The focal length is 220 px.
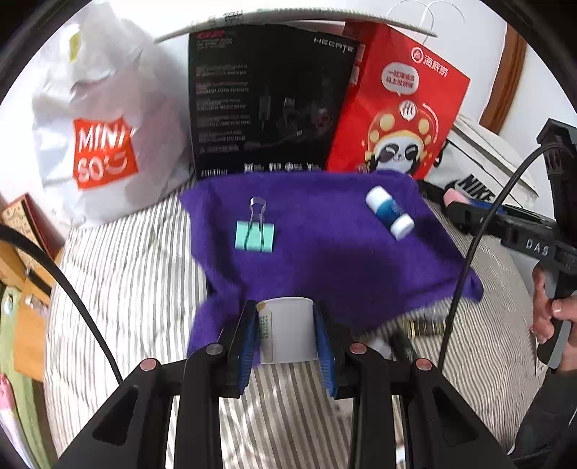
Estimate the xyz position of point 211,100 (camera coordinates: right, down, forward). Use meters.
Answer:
(-0.090, -0.184, 0.215)

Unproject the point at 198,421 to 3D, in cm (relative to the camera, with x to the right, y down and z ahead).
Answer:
(-2.2, 4.5, 4.1)

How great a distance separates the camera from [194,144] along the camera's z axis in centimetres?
25.9

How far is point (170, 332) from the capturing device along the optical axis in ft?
0.598

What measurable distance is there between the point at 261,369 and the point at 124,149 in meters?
0.251

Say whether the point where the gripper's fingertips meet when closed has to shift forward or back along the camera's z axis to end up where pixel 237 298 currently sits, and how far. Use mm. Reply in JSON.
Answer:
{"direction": "forward", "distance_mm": 61}

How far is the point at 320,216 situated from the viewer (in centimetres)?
29.0

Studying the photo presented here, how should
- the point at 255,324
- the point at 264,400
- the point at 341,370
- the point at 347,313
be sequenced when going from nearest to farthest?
the point at 341,370
the point at 255,324
the point at 264,400
the point at 347,313

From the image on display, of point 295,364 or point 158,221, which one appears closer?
point 295,364

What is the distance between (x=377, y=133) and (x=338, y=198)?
12.5cm

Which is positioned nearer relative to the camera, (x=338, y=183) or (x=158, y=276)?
(x=158, y=276)

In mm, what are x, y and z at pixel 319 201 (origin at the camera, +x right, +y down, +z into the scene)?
(49, -70, 306)

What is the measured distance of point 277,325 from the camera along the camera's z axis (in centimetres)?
9.6

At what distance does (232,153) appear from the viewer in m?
0.286

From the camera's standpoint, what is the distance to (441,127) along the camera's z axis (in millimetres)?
279

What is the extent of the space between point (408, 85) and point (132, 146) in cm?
36.8

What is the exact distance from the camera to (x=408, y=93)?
232mm

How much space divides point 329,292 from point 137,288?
8.26 inches

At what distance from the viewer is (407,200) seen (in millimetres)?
329

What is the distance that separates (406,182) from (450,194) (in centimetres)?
18.2

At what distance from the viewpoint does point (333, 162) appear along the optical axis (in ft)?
1.087

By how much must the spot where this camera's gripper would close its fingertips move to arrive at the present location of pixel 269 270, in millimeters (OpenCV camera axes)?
(-16, -13, 102)

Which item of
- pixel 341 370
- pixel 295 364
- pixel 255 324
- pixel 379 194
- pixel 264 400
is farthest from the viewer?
pixel 379 194

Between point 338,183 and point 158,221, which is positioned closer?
point 158,221

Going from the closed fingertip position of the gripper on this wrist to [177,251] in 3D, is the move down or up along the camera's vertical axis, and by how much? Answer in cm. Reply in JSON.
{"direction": "up", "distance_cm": 3.3}

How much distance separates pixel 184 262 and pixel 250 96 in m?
0.217

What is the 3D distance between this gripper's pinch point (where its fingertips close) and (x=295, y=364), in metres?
0.087
